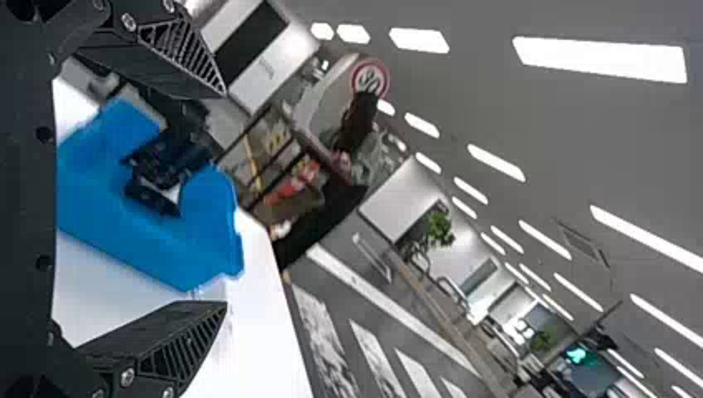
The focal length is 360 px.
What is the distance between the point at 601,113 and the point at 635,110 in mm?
285

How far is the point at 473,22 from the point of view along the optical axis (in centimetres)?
304.5

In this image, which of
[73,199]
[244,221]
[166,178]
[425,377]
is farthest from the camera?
[425,377]

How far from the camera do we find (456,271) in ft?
20.764

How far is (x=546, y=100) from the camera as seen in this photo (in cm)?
310.5

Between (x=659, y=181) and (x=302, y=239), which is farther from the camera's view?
(x=659, y=181)

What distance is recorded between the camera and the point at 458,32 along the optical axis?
129.86 inches

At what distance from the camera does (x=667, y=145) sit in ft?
8.119

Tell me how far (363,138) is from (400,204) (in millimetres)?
4099

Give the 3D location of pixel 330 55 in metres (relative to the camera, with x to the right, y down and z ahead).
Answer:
(-0.414, -2.281, 5.765)

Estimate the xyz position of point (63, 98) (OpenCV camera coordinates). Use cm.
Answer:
(-49.7, -16.8, 60.6)

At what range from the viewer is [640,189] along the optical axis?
3.027 metres

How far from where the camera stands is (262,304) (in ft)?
1.947

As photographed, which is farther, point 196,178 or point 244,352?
point 196,178

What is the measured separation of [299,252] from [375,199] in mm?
3877

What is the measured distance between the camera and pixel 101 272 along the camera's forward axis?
14.78 inches

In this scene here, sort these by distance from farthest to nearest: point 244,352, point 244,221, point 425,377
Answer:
point 425,377 → point 244,221 → point 244,352

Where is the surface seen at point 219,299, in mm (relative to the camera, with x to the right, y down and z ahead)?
(-193, 144, 507)

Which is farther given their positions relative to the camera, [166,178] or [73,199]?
[166,178]

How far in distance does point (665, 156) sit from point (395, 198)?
4023mm

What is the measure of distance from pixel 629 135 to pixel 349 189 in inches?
85.20

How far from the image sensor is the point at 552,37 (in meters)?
2.480

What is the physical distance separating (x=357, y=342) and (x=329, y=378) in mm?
826
